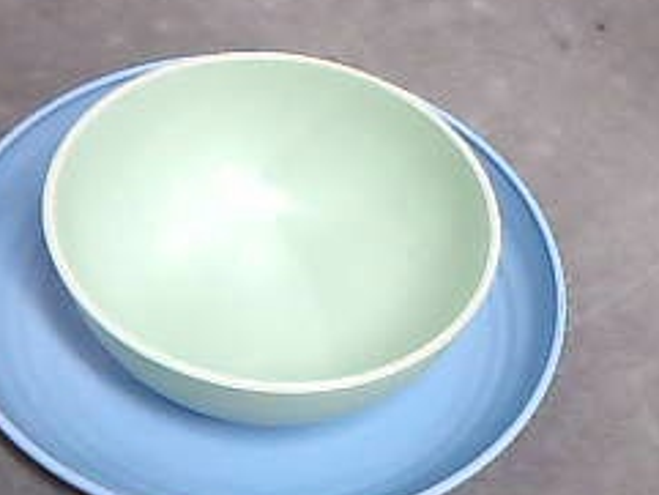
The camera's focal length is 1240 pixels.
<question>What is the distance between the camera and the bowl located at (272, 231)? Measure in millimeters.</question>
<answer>I'd say 442 millimeters.</answer>
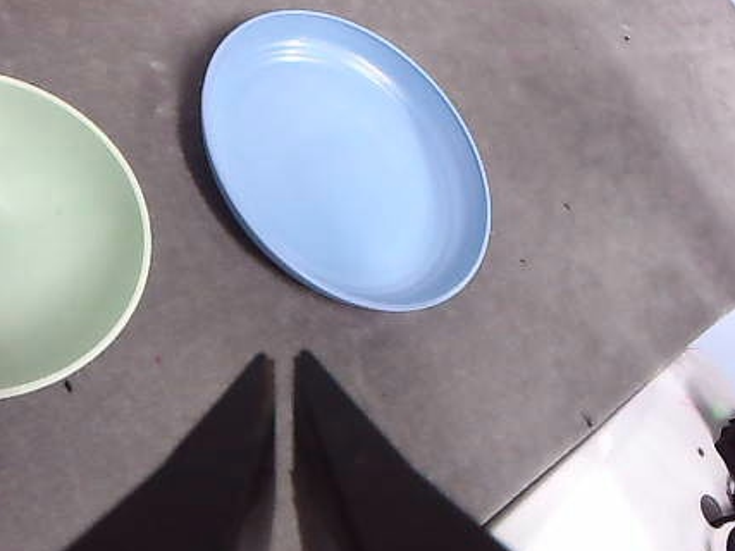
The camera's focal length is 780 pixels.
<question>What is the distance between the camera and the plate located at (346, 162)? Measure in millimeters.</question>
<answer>I'd say 480 millimeters.</answer>
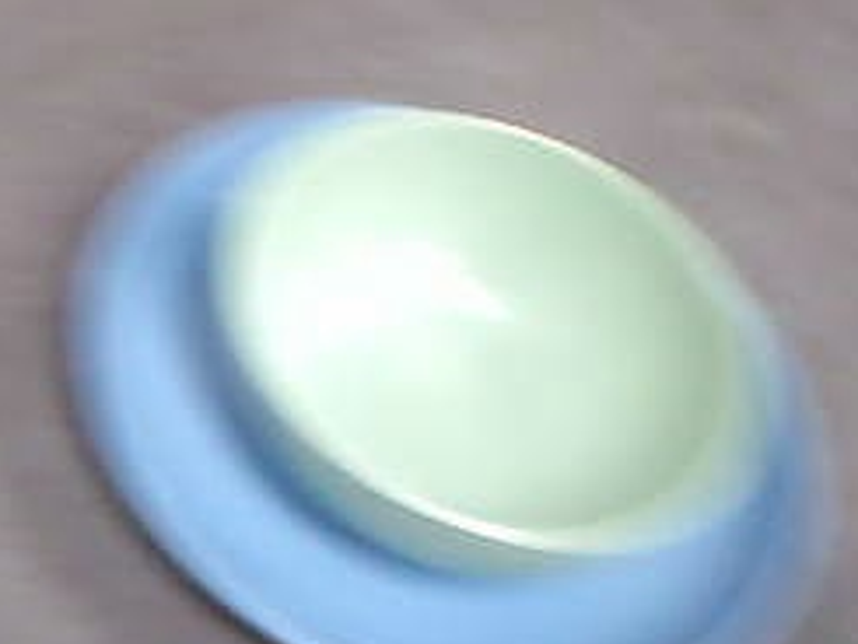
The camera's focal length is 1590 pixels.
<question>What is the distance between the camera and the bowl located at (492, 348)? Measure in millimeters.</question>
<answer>I'd say 461 millimeters.</answer>
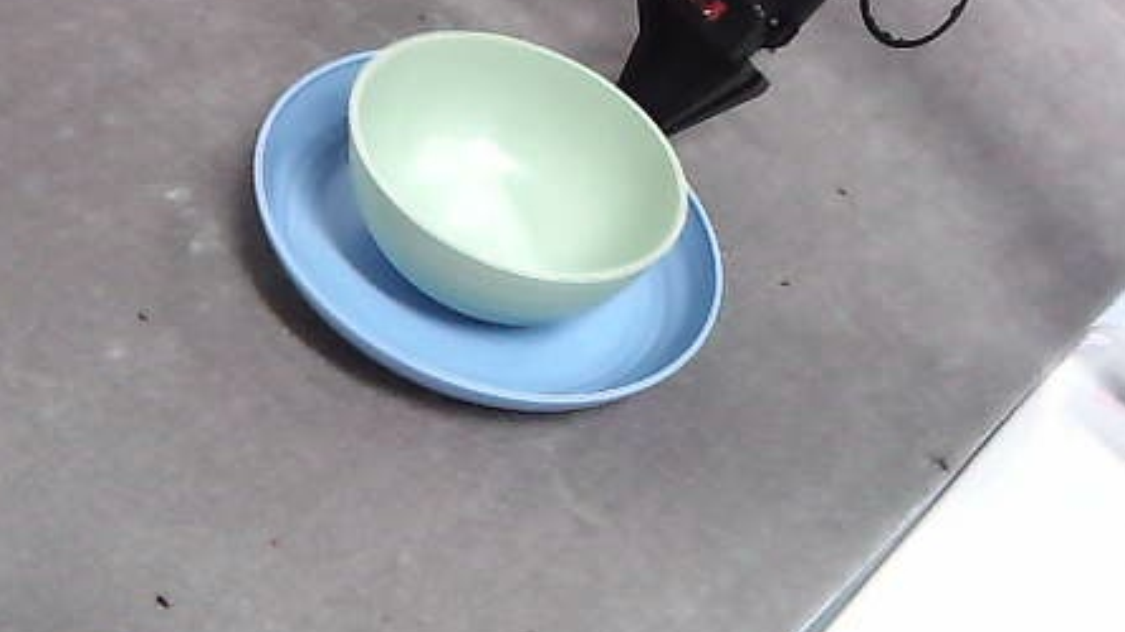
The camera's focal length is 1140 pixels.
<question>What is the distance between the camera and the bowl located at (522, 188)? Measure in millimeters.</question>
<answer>I'd say 514 millimeters.</answer>
